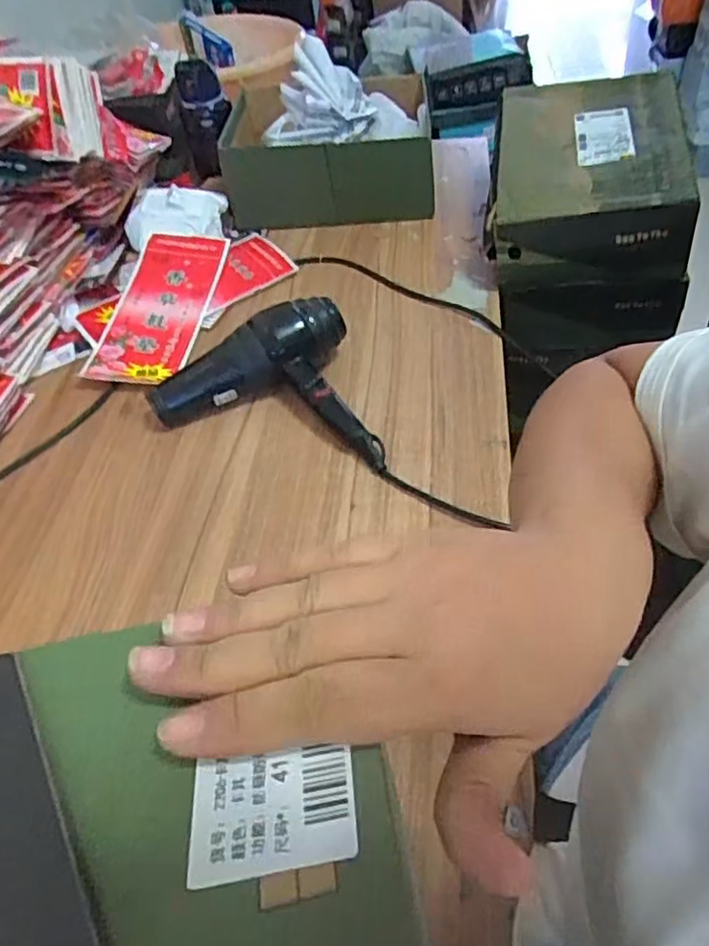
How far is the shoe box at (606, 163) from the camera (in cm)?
92.2
